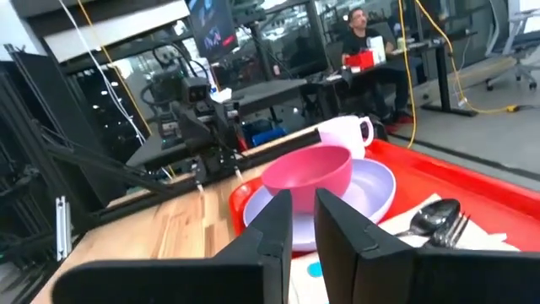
the fork at (x=445, y=230) side-to-side offset from the fingertips	Right 19.1 cm
Vertical direction from the tool axis to the fork at (x=445, y=230) in wrist view	Down
forward distance from the jaw tips along the gripper's axis to the fork at (x=445, y=230)	17.1 cm
